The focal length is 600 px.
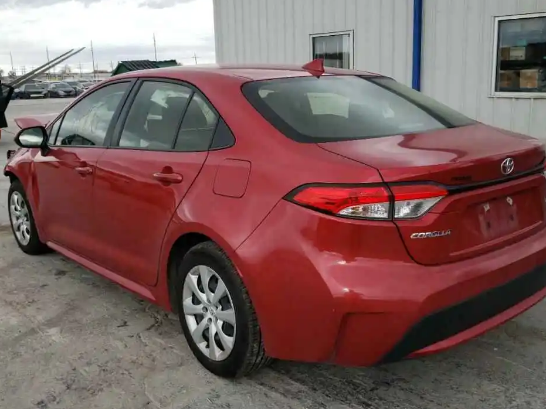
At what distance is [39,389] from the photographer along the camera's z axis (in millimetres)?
2947

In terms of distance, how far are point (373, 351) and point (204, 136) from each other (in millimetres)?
1331

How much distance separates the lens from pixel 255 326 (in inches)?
106

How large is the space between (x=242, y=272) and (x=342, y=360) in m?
0.56

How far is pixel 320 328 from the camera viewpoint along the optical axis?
242cm

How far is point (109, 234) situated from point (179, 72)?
1049 mm

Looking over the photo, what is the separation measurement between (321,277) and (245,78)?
4.16 ft

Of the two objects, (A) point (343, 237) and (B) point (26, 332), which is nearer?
(A) point (343, 237)

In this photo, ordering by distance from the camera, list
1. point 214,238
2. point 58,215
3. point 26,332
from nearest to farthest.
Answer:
point 214,238
point 26,332
point 58,215

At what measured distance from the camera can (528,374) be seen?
2.89m

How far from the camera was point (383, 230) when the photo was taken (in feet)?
7.53

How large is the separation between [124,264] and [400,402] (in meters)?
1.74

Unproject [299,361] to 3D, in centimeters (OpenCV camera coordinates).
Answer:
(12, 73, 279)

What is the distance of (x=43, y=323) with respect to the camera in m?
3.70

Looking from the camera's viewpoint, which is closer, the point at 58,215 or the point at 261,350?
the point at 261,350

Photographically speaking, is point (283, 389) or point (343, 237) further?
point (283, 389)

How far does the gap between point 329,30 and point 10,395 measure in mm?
9974

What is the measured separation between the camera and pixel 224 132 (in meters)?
2.89

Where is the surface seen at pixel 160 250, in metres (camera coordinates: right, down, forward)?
(-0.58, 0.24, 3.17)

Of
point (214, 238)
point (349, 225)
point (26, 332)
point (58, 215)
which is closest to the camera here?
point (349, 225)

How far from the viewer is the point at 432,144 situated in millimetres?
2646

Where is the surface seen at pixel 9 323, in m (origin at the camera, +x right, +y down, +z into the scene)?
(-1.59, 0.72, 3.73)

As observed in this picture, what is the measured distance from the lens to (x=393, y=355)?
2.39 meters
